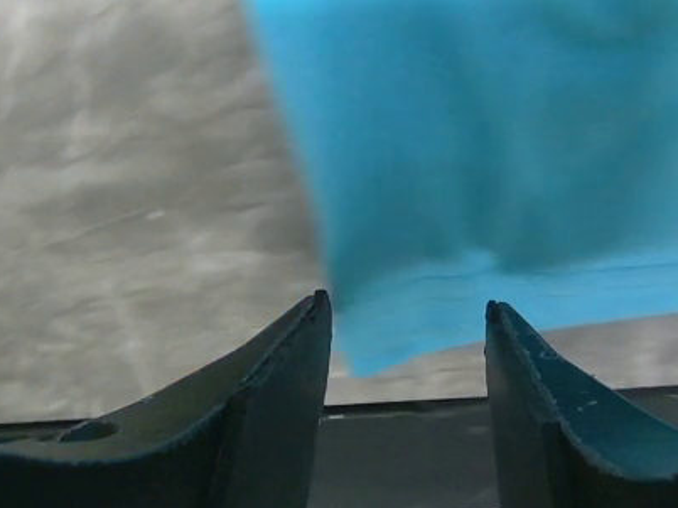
Along the approach direction, how far must the gripper still advance to reach the teal cloth at (601,70) (millimeters)? Digits only. 29
What direction, left or right, puts the gripper in line with the teal cloth at (601,70)? right
